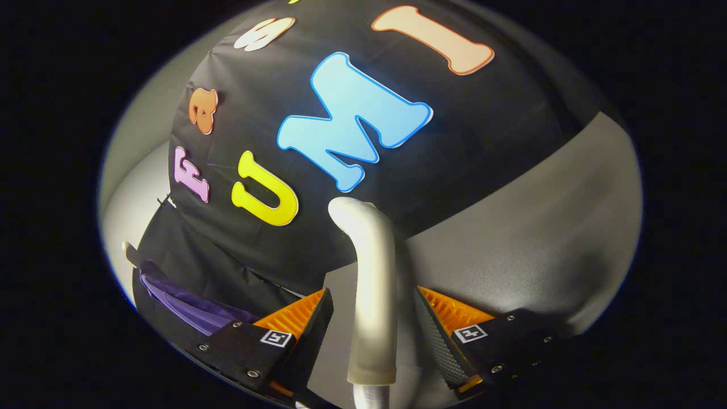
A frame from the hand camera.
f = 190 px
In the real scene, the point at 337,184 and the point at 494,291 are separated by 0.497 m, point to point.
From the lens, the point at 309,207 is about 0.619 m away.
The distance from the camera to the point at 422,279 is 0.168 m.
